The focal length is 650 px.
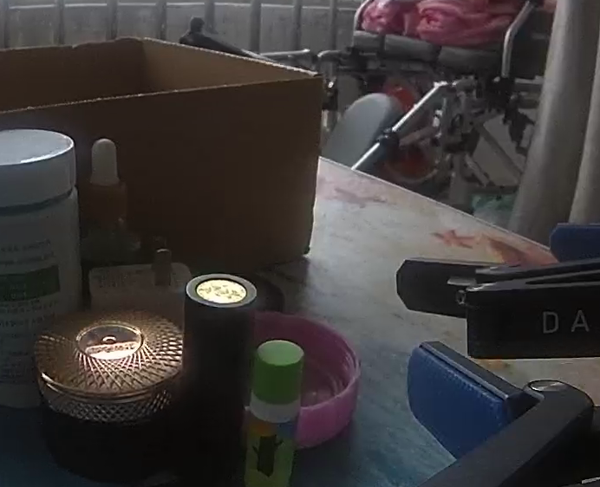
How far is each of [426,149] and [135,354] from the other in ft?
3.494

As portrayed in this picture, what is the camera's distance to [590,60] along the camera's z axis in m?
1.052

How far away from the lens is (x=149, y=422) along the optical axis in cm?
20.3

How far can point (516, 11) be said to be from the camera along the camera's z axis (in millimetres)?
1230

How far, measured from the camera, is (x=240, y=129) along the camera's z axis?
31.5 cm

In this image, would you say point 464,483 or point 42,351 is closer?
point 464,483

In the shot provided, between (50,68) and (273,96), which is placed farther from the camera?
(50,68)

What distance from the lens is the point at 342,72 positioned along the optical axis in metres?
1.479

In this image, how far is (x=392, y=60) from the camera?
4.575 feet

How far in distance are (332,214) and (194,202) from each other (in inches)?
6.02

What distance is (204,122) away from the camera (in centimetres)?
29.9

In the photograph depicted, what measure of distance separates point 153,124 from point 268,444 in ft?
0.511

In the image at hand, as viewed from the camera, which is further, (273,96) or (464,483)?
(273,96)

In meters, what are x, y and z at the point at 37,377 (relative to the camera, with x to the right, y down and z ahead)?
(-0.090, 0.048, 0.211)

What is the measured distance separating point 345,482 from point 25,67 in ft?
1.198

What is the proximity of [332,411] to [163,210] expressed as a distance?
13.3 centimetres

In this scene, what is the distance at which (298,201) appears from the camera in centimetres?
35.8

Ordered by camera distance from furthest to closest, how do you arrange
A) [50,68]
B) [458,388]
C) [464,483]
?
[50,68]
[458,388]
[464,483]

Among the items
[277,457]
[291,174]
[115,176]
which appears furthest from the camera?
[291,174]

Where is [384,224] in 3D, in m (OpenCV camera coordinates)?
(0.058, -0.013, 0.447)

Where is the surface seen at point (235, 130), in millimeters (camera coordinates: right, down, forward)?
(-31, -55, 313)

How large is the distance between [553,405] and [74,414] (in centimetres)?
16.0

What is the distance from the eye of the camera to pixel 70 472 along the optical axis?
21.0 cm
